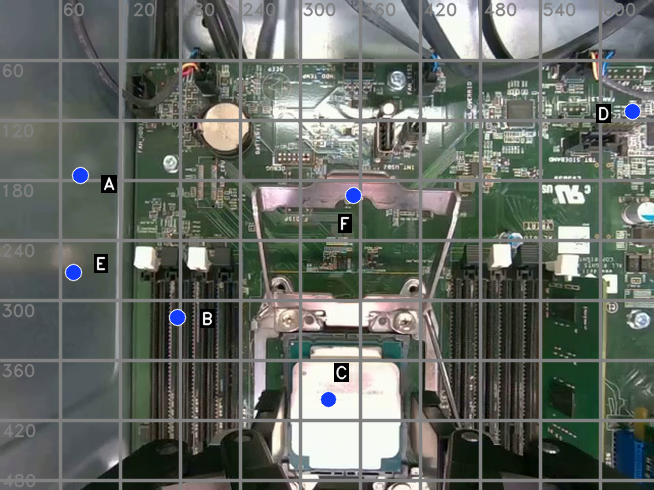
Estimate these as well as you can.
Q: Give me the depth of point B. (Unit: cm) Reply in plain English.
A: Roughly 16.7 cm from the viewpoint.
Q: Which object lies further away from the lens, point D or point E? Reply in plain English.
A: The farther one is point D.
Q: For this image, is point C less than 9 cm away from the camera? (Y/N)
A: N.
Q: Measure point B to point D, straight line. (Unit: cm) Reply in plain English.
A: ~20.8 cm
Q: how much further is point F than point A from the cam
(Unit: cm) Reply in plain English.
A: 2.7 cm more distance.
